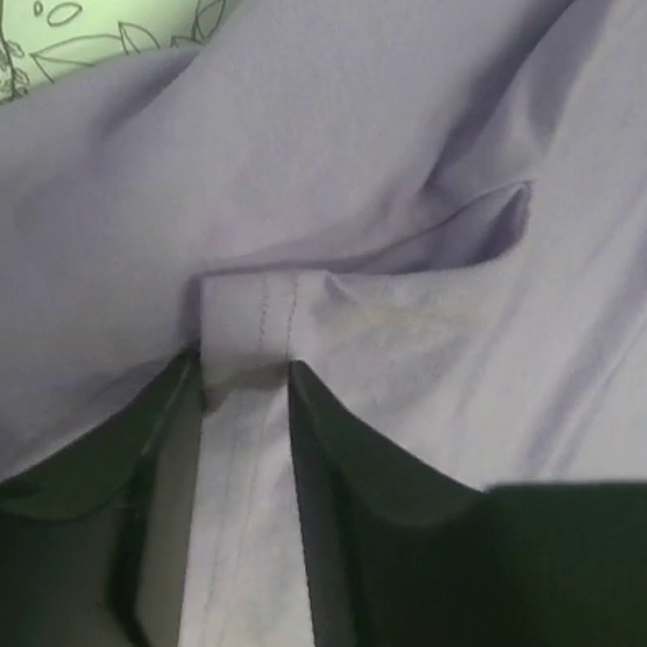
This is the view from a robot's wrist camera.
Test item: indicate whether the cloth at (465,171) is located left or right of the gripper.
From what I can see, right.

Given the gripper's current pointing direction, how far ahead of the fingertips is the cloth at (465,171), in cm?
4.9cm more.

